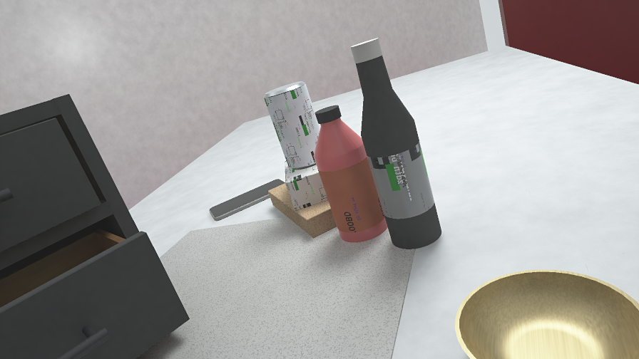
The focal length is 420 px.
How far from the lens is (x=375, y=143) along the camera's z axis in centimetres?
43.9

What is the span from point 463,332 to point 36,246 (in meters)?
0.449

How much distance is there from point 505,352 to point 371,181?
255mm

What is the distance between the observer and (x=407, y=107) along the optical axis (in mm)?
1161

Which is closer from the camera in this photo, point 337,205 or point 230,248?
point 337,205

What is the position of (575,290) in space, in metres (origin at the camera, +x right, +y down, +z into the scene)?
(0.193, 0.084, 0.314)

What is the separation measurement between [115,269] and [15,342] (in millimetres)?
91

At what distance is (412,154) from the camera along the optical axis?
44.1 centimetres

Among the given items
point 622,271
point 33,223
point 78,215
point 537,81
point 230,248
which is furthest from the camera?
point 537,81

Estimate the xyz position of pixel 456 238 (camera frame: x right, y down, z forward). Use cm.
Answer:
(15.4, 6.7, 47.1)

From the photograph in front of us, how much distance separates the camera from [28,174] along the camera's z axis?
1.460ft

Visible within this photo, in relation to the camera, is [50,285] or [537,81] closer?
[50,285]

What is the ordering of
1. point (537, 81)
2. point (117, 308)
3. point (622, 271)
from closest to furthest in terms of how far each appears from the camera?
point (622, 271)
point (117, 308)
point (537, 81)

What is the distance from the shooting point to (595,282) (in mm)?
303

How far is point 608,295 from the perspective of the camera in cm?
29.4

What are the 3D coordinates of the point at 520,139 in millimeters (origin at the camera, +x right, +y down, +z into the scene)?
(330, -66, 686)

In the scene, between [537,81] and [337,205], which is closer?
[337,205]

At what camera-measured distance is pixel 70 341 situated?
37.2 cm

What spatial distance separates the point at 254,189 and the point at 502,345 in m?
0.618

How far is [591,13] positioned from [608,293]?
2.174m

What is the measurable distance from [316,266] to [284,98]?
24.2cm

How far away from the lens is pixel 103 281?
1.275 ft

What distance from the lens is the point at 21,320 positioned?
34.7 cm
